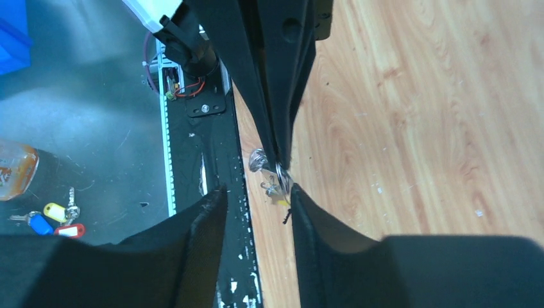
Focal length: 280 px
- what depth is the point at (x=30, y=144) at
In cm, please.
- 49.7 cm.
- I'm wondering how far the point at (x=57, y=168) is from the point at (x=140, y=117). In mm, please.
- 170 mm.
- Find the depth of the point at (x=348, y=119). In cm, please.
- 47.4 cm.
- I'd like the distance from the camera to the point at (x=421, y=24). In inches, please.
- 20.0 in.
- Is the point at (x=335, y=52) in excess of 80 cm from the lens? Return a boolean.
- False
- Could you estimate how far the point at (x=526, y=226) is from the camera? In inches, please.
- 16.4 in.
